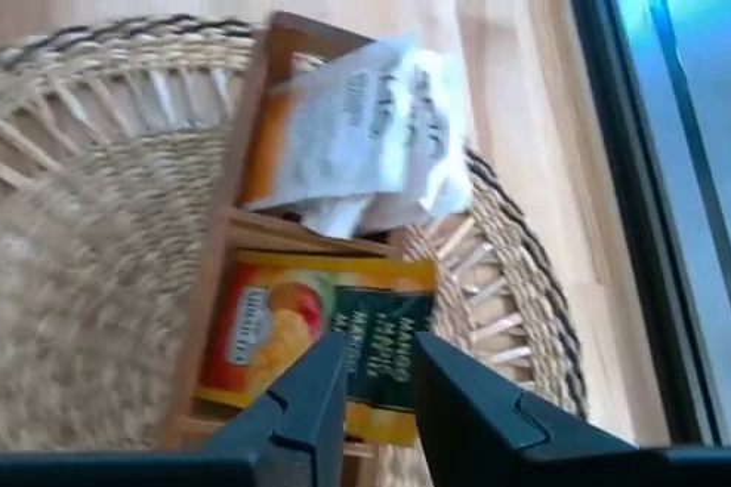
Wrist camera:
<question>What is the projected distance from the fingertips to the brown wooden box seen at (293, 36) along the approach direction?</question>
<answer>5.0in</answer>
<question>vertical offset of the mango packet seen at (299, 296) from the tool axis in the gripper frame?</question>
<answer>down 0.8in</answer>
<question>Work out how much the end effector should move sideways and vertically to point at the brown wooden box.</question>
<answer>left 1.2in / up 3.0in</answer>
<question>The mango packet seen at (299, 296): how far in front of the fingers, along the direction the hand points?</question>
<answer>2.9in</answer>
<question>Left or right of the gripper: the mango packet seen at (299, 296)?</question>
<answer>left</answer>
